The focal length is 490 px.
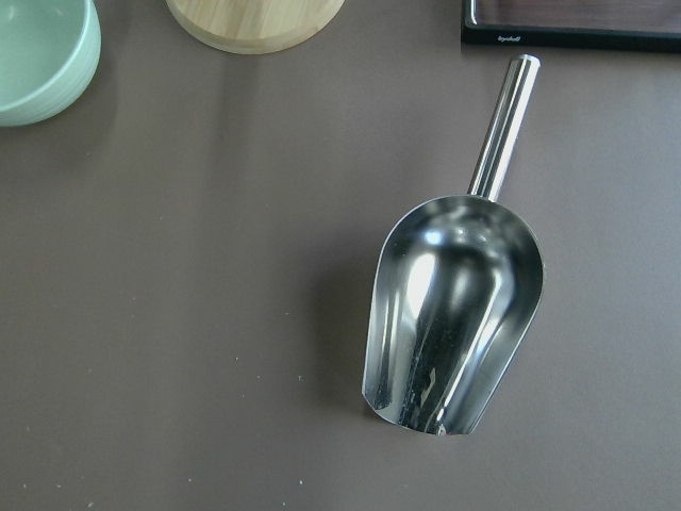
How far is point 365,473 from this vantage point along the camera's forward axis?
30.6cm

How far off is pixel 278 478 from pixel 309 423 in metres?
0.038

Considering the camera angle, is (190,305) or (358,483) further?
(190,305)

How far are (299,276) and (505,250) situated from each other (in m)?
0.134

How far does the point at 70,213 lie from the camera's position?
0.351m

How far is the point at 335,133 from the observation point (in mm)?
356

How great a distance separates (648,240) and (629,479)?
0.153 meters

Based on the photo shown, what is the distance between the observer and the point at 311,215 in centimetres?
34.3

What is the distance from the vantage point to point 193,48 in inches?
14.78

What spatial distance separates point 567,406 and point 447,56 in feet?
0.840

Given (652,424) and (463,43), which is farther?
(463,43)

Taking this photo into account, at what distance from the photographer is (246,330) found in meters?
0.328

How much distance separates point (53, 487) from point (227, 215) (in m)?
0.206

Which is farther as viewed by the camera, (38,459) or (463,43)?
(463,43)

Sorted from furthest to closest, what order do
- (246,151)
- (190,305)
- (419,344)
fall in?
(246,151)
(190,305)
(419,344)

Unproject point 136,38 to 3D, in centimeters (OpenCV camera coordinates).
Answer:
(-15.8, -16.6, 37.9)

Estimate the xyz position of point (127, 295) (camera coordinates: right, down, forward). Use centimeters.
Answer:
(-14.7, 2.8, 33.7)

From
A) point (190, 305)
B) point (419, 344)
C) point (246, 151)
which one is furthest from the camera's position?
point (246, 151)

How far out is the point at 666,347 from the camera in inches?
12.36

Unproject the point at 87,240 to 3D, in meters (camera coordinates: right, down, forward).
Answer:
(-0.179, -0.010, 0.347)

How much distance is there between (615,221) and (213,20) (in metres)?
0.322

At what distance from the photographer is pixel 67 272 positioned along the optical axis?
13.48 inches

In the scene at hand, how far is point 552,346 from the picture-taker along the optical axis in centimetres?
31.7
